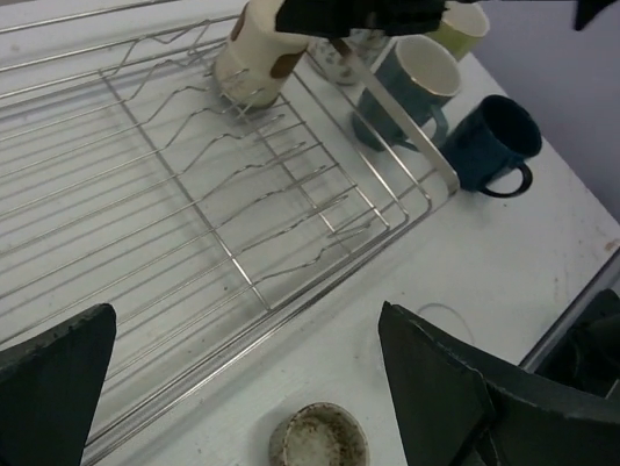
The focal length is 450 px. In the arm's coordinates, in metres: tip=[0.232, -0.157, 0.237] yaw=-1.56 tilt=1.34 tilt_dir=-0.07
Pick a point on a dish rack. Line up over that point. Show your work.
Dish rack: pixel (72, 178)
Spot straight below the gripper: (153, 424)
Gap right in the picture ≈ -0.094 m
Gap up in the picture ≈ 0.201 m
Picture right, in the arm's axes = (cos(yaw), sin(yaw)) = (cos(-1.56), sin(-1.56)) = (0.011, -1.000)
Picture up, in the arm's axes = (-sin(yaw), cos(yaw)) = (1.000, 0.011)
Move = gap right * picture right + gap up * picture up = -0.094 * (0.011, -1.000) + 0.201 * (1.000, 0.011) = (0.200, 0.096) m
Target = tip + move = (0.232, -0.157) + (0.200, 0.096) = (0.432, -0.061) m
Distance to move = sqrt(0.200^2 + 0.096^2) = 0.222 m
Lined up already (within 0.02 m)? 0.222 >= 0.02, so no
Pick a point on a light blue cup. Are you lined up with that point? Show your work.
Light blue cup: pixel (418, 72)
Spot straight below the gripper: (153, 424)
Gap right in the picture ≈ 0.231 m
Gap up in the picture ≈ 0.357 m
Picture right, in the arm's axes = (cos(yaw), sin(yaw)) = (cos(-1.56), sin(-1.56)) = (0.011, -1.000)
Picture up, in the arm's axes = (-sin(yaw), cos(yaw)) = (1.000, 0.011)
Move = gap right * picture right + gap up * picture up = 0.231 * (0.011, -1.000) + 0.357 * (1.000, 0.011) = (0.360, -0.227) m
Target = tip + move = (0.232, -0.157) + (0.360, -0.227) = (0.592, -0.384) m
Distance to move = sqrt(0.360^2 + (-0.227)^2) = 0.426 m
Lined up (within 0.02 m)? 0.426 >= 0.02, so no
